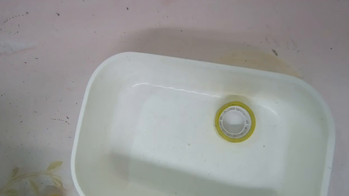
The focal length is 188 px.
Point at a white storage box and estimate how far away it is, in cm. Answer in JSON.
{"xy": [79, 145], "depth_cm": 22.6}
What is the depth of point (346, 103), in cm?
22.1
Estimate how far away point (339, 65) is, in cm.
22.5
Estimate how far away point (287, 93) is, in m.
0.203
